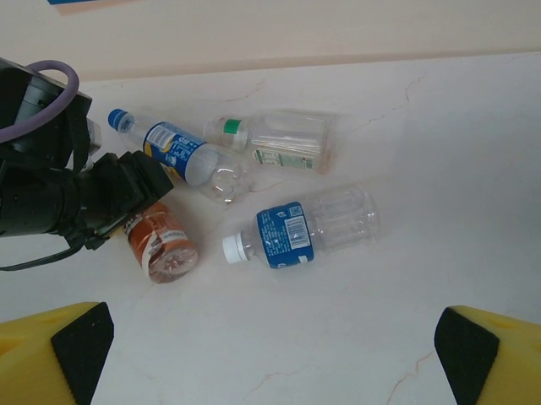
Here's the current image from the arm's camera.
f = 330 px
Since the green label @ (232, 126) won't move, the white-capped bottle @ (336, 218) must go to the left in the image to meet it.
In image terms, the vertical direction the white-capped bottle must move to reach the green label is up.
